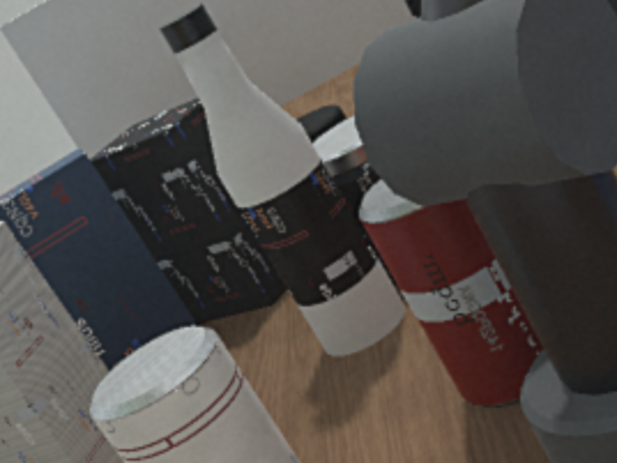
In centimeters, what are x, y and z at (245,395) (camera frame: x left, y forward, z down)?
(2.8, 51.2, 7.4)

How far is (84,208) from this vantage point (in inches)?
32.03

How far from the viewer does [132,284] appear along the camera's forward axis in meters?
0.832

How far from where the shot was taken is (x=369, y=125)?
1.474 feet

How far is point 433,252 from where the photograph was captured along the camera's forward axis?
0.533 meters

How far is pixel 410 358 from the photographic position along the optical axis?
670 mm

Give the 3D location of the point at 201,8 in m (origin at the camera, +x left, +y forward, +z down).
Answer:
(0.062, 0.670, -0.130)

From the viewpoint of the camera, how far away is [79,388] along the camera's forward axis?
25.13 inches

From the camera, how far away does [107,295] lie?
82.8 centimetres

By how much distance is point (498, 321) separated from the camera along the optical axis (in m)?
0.544

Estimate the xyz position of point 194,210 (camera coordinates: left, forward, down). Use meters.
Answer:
(0.085, 0.854, -0.015)

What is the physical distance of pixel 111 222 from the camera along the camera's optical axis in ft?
2.693
